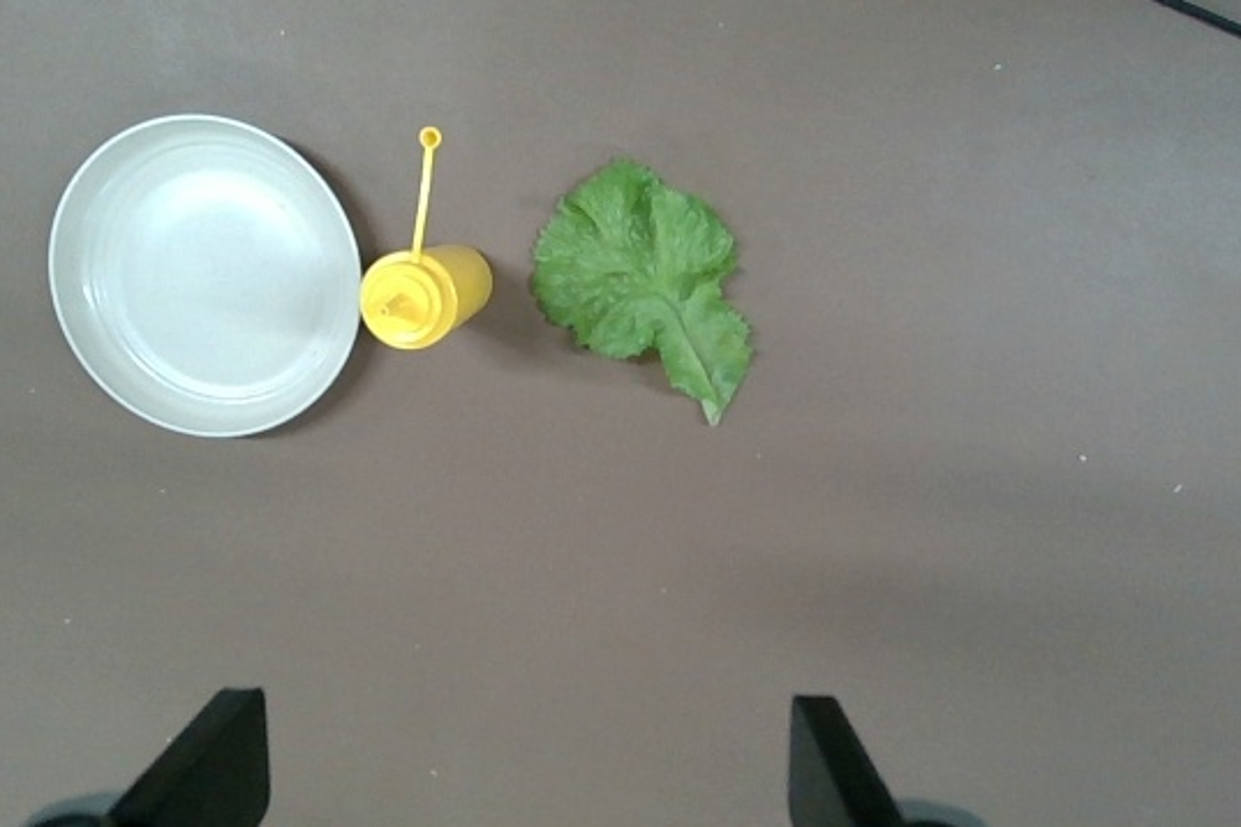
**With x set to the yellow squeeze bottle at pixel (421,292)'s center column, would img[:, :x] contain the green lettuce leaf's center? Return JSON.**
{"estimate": "no"}

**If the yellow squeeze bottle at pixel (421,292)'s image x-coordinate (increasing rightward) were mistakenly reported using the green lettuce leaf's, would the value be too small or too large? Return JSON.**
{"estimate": "too large"}

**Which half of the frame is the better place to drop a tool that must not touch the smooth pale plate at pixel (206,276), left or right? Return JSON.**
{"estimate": "right"}

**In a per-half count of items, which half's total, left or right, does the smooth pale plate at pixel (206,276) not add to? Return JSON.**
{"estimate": "right"}

